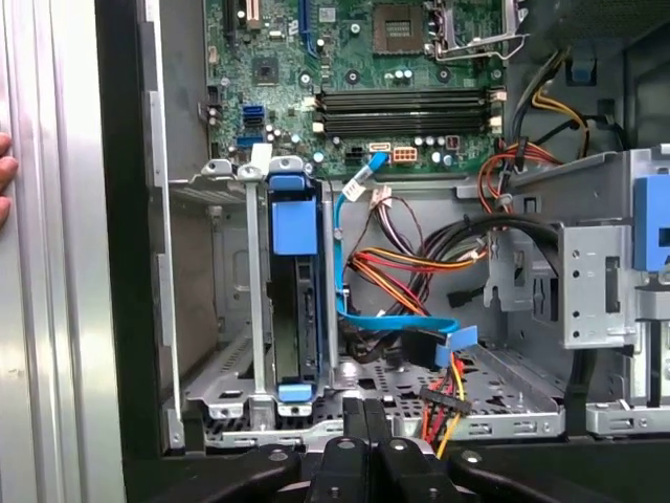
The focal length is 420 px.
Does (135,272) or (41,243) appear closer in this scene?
(135,272)

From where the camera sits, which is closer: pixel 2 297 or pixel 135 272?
pixel 135 272

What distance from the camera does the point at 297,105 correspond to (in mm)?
338

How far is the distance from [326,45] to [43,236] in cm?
29.5

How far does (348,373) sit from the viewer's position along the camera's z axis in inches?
11.01

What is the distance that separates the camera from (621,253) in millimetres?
202

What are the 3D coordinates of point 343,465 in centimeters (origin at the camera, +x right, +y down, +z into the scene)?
(0.2, 5.1, 10.2)

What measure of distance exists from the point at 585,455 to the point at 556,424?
0.017 meters

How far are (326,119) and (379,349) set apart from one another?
0.607 feet

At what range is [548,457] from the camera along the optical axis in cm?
19.4

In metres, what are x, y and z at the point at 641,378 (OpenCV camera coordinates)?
(0.155, 0.061, 0.207)

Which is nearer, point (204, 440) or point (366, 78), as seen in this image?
point (204, 440)

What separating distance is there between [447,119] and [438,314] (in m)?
0.165

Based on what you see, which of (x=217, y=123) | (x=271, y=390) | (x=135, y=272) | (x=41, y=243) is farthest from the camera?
(x=41, y=243)

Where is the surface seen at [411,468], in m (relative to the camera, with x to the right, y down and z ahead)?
(0.019, 0.052, 0.102)

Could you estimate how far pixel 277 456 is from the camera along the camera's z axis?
0.347 feet

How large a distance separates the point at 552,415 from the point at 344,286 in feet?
0.580

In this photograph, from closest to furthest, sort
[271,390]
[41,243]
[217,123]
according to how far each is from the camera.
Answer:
1. [271,390]
2. [217,123]
3. [41,243]

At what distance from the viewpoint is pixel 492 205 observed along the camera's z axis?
340 millimetres

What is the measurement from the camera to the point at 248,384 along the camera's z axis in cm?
23.7

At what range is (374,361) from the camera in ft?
1.001

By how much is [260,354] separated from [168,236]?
0.242 feet

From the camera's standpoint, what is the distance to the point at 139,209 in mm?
188
